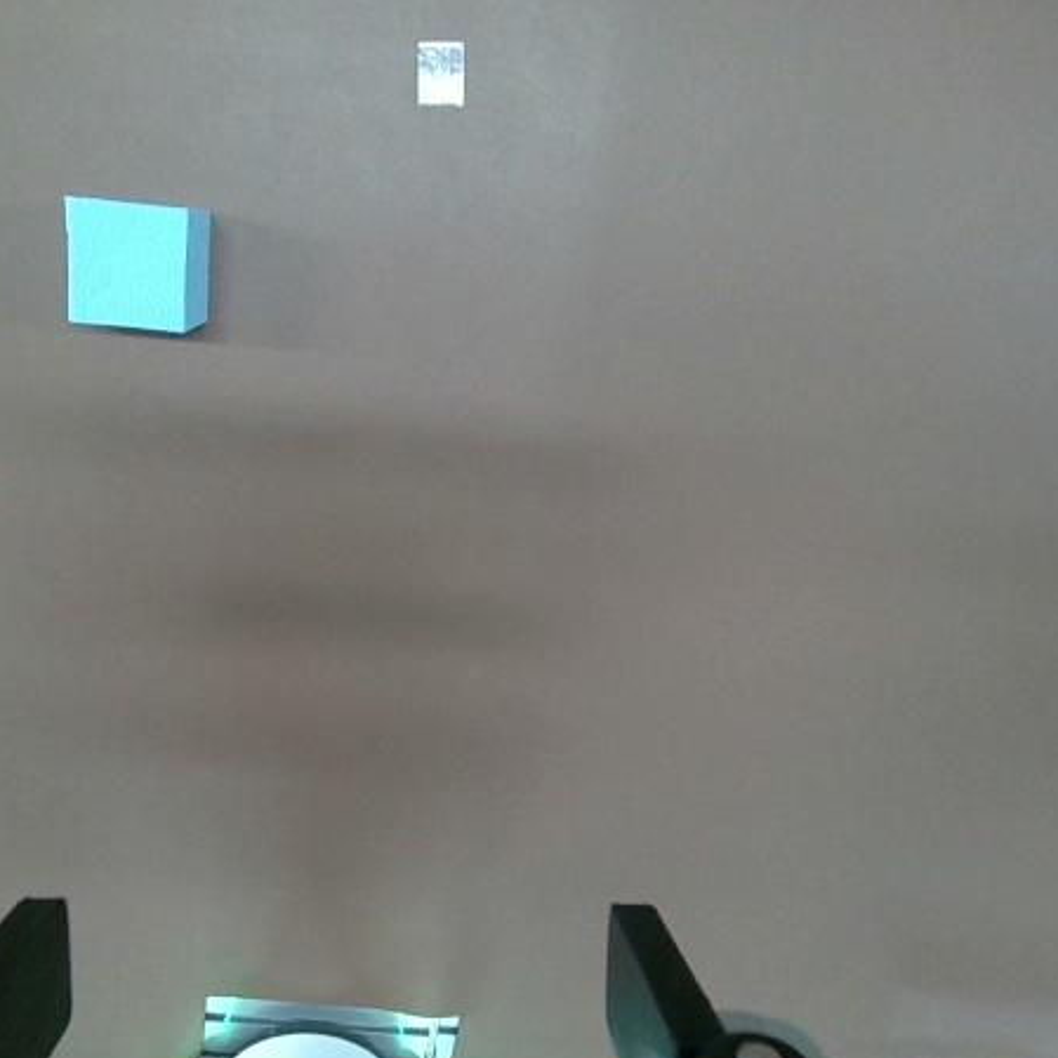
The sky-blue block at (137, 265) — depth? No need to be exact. 0.45 meters
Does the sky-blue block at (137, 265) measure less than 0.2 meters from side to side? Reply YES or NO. YES
